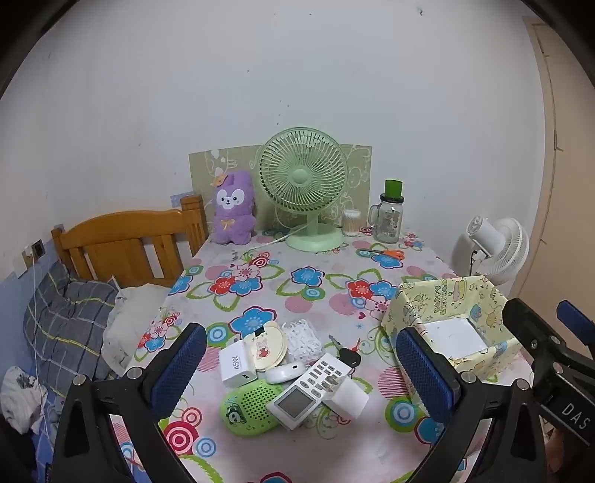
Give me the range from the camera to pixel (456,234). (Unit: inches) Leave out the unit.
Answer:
32.3
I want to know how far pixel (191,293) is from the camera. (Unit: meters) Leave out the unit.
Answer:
0.469
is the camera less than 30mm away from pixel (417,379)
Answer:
no
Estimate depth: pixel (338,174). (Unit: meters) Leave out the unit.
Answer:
0.496
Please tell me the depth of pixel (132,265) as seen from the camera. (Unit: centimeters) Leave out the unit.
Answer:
78.0
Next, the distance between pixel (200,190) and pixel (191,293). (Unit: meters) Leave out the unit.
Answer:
0.399
